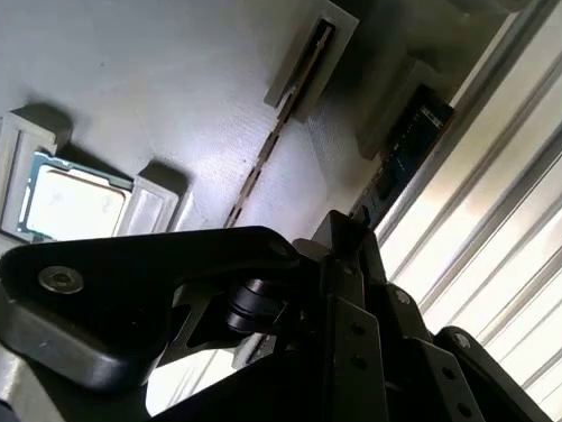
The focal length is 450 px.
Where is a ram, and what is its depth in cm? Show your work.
Pixel: (408, 141)
Endpoints: (364, 218), (436, 100)
Apparent span = √((436 - 364)² + (218 - 100)²) = 138 px
Actual span ≈ 4.3 cm
Depth = focal length × actual span / apparent span = 450 × 4.3 / 138 = 14.0 cm
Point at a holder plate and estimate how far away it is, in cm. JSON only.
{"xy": [171, 80], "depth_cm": 15.9}
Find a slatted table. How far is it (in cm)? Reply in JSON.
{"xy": [552, 214], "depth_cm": 19.1}
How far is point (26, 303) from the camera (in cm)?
6.6
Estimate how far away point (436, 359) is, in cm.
9.3
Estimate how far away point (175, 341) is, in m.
0.092
